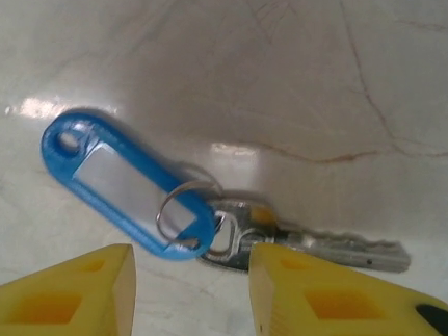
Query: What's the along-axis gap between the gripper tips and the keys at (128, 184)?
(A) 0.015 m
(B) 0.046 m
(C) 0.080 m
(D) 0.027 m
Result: (A) 0.015 m
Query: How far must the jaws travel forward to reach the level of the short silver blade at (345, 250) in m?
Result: 0.007 m
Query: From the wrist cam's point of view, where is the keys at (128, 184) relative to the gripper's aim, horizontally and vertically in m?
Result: 0.015 m left / 0.011 m up
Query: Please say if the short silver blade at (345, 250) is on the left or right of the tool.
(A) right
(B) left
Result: (A) right
